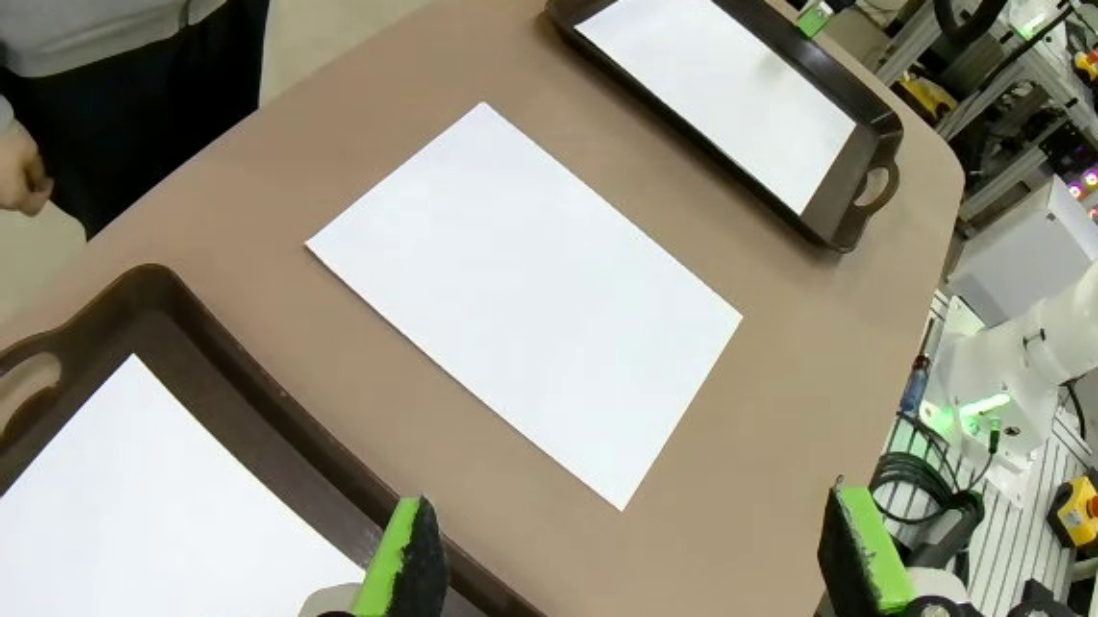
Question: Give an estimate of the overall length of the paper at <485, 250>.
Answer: Estimated 296 millimeters.

